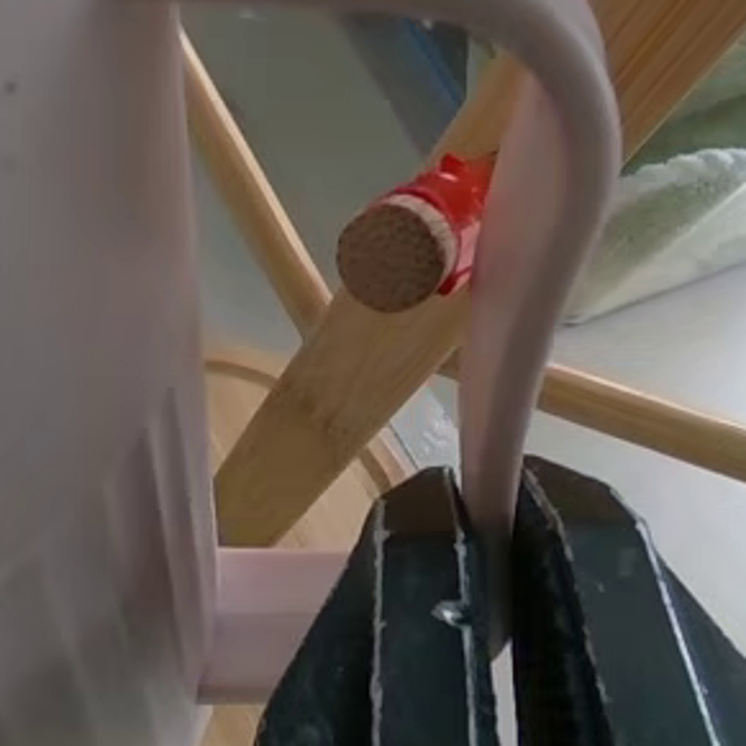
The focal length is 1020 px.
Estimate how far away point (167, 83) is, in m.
0.07
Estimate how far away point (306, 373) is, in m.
0.18
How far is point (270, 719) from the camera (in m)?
0.07
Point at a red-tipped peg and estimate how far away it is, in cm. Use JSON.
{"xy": [406, 242], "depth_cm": 10.3}
